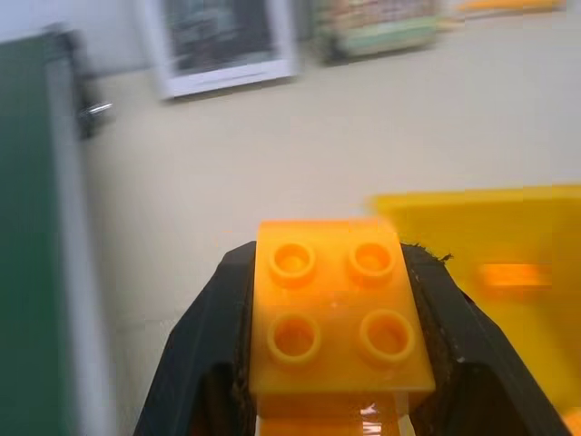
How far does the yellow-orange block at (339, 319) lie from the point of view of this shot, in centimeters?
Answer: Roughly 6.9 cm.
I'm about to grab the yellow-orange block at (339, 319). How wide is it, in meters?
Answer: Looks like 0.032 m.
